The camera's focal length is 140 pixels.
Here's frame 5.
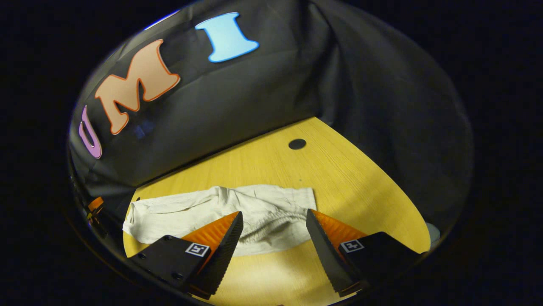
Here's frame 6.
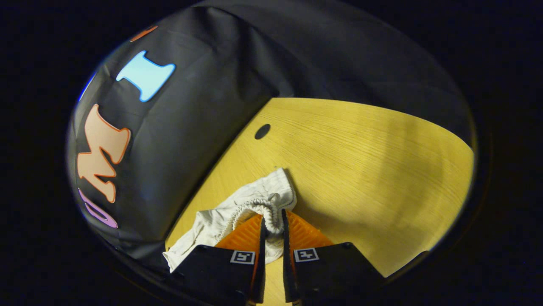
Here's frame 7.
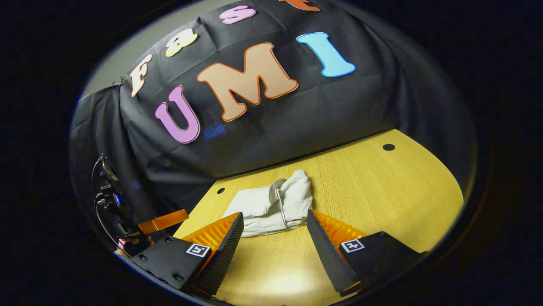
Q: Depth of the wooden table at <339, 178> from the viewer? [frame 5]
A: Approx. 27.3 centimeters.
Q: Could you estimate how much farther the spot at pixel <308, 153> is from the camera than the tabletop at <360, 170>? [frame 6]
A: Approx. 7.0 centimeters.
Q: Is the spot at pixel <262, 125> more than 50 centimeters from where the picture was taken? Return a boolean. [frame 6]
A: False
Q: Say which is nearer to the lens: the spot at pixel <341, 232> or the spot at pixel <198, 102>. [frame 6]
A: The spot at pixel <341, 232>.
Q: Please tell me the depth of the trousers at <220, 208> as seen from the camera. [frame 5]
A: Approx. 27.8 centimeters.
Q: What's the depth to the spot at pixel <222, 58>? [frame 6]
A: Approx. 29.2 centimeters.
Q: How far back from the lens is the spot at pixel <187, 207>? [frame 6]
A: Approx. 41.5 centimeters.
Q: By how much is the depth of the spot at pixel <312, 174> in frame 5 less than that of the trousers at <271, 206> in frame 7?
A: 5.7 centimeters.
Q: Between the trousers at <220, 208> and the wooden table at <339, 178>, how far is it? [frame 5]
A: Approx. 28.1 centimeters.
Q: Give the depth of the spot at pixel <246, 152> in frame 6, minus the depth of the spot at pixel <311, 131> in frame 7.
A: -24.6 centimeters.
